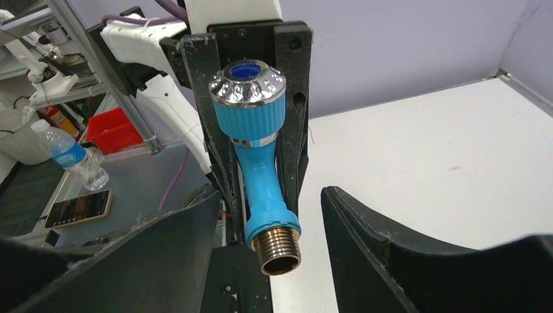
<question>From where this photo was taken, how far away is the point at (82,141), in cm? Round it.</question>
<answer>Estimated at 92 centimetres.</answer>
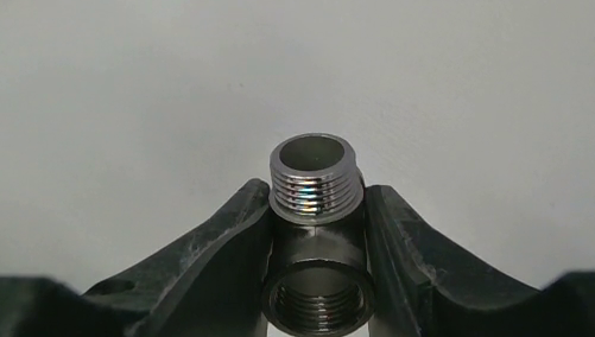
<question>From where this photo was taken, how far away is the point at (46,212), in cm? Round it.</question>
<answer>Estimated at 50 centimetres.</answer>
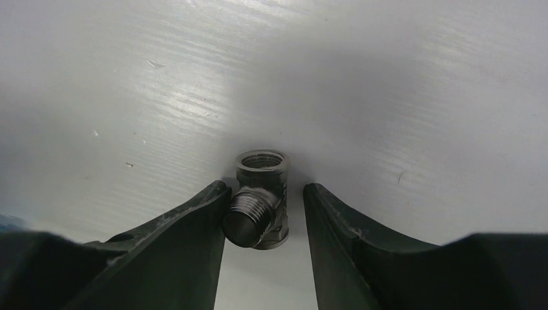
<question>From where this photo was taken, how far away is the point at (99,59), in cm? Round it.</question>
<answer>Estimated at 13 centimetres.</answer>
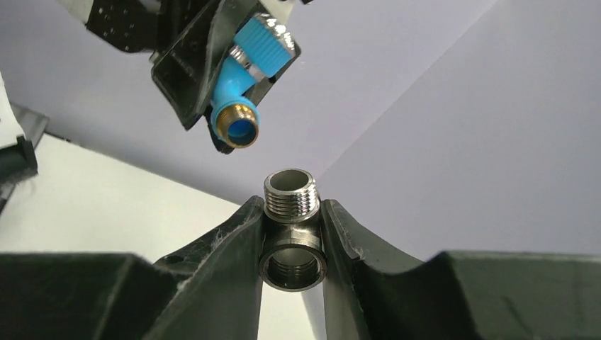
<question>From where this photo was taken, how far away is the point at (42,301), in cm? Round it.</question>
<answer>Estimated at 3 centimetres.</answer>
